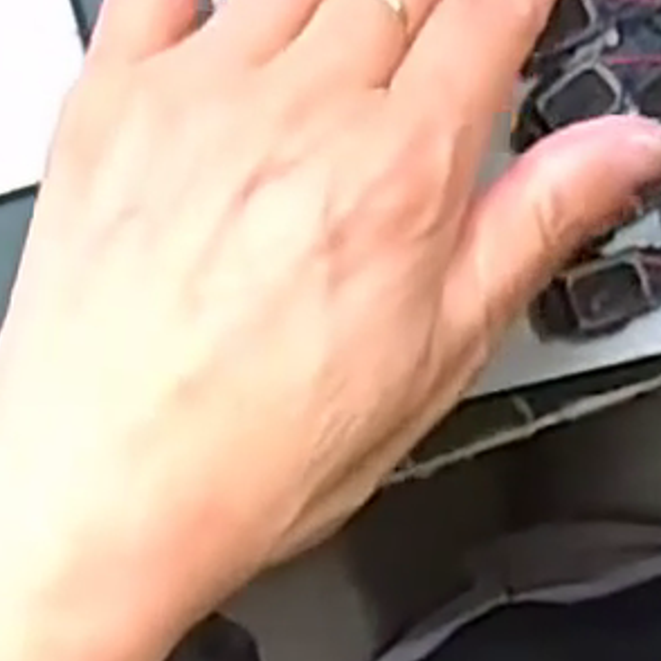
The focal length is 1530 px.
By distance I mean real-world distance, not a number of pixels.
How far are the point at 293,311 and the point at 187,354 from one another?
1.9cm

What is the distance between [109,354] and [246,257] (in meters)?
0.028

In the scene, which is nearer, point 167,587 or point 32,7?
point 167,587

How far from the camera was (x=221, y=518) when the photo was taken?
0.842ft

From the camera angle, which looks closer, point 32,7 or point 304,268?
point 304,268

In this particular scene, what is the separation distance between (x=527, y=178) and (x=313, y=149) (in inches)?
1.56

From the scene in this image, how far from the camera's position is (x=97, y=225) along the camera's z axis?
0.264 metres

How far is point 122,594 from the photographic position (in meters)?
0.255

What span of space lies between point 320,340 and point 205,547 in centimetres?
4.0

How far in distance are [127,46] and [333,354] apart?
0.070 metres

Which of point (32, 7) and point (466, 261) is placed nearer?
point (466, 261)

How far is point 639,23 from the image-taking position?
0.310 meters

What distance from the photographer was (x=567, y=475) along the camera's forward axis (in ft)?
1.574

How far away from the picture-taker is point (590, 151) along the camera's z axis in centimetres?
26.6

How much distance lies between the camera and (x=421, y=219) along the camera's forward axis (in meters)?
0.257

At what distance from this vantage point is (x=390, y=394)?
10.28 inches

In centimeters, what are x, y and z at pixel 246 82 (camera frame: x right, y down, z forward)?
(-1.5, -4.3, 26.4)

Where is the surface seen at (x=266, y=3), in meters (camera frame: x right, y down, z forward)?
(-0.012, -0.060, 0.277)

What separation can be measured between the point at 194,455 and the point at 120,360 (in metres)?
0.020

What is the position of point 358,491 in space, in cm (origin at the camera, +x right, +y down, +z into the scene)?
(0.5, 2.8, 27.0)

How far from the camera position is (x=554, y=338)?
318 mm
